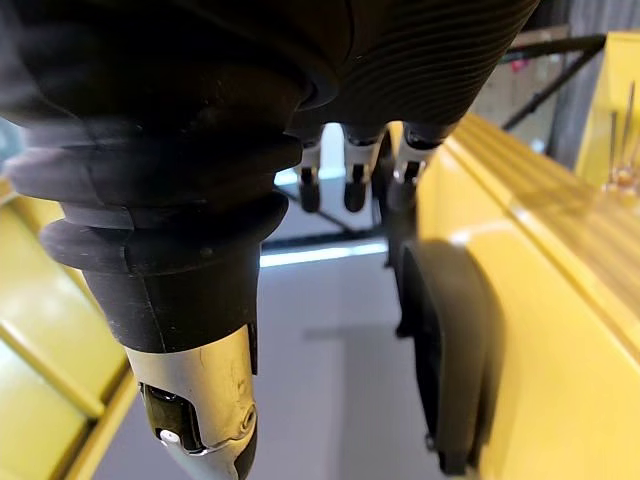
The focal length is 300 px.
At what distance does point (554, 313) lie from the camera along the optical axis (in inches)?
6.40

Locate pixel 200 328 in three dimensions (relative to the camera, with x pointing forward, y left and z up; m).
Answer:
(0.067, 0.024, -0.017)

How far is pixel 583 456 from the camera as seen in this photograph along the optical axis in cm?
15.3

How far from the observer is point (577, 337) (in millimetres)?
147

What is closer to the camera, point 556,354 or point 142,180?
point 142,180

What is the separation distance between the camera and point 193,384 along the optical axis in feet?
0.244

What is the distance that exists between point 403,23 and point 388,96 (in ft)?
0.086

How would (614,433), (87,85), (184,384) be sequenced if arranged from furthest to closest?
1. (614,433)
2. (184,384)
3. (87,85)

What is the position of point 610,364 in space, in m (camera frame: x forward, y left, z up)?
(0.127, -0.126, -0.048)

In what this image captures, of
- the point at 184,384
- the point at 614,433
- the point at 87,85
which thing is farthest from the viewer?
the point at 614,433

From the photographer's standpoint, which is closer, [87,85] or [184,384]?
[87,85]

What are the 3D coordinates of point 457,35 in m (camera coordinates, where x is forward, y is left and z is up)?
(0.070, -0.034, 0.050)

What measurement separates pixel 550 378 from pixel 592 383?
0.126 feet

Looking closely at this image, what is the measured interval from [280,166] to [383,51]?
39 millimetres

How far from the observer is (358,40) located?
6.2 centimetres

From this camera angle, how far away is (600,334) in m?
0.131

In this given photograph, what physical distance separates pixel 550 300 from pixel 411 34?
6.35 inches

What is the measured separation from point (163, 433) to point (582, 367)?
7.19 inches

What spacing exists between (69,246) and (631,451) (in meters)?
0.205

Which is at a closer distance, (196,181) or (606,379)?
(196,181)

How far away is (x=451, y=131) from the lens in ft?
0.385

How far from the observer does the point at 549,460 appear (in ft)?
0.609

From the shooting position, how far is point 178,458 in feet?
0.285
